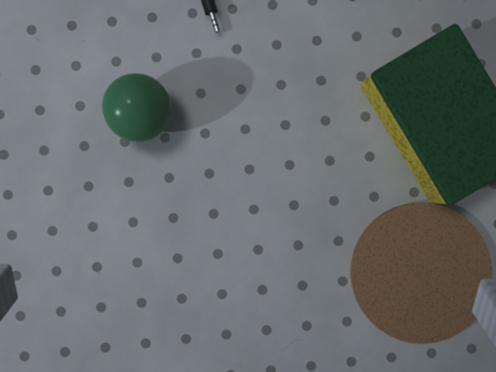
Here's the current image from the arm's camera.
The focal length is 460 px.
side shift to align with the coaster at (419, 272) (m; use signs: + is right):
0.114
the ball at (136, 107) side-to-side offset from the gripper axis (m; count right as positive):
-0.067
end effector to the ball at (136, 107) axial (m):
0.175
